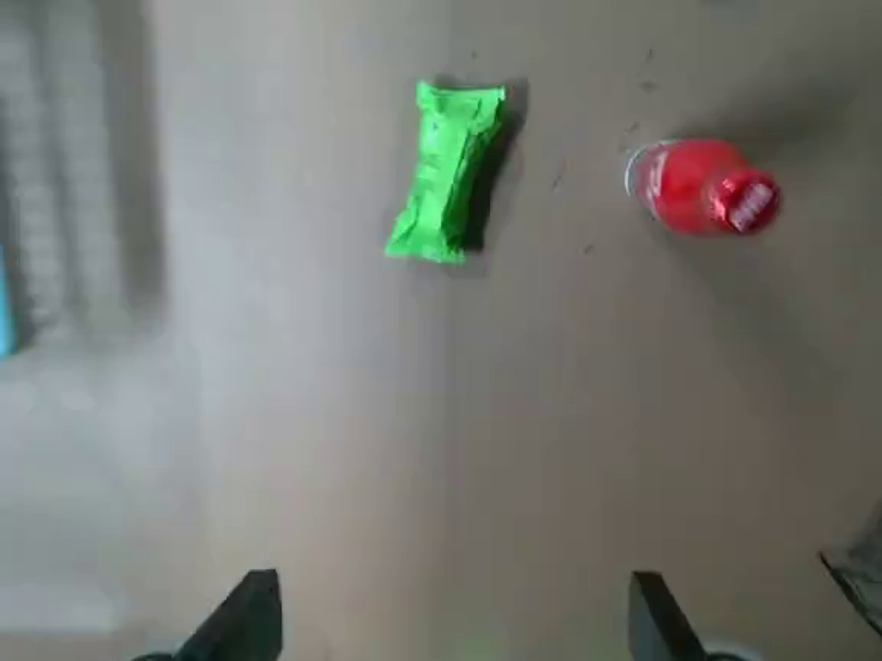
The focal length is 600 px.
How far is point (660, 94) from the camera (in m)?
0.40
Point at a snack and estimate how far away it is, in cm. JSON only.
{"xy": [443, 170], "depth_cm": 39.1}
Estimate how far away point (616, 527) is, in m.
0.53
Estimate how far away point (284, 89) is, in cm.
41.8
